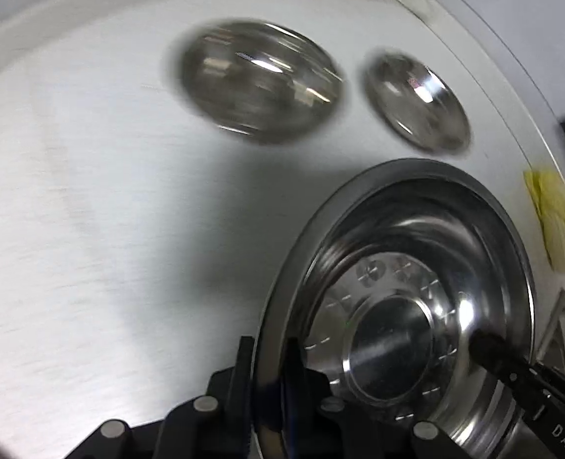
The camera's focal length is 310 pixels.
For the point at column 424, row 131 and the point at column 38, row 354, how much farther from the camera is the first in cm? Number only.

14.4

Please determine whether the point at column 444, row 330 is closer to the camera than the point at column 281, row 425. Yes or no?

No.

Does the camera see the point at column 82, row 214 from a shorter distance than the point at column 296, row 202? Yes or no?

Yes.

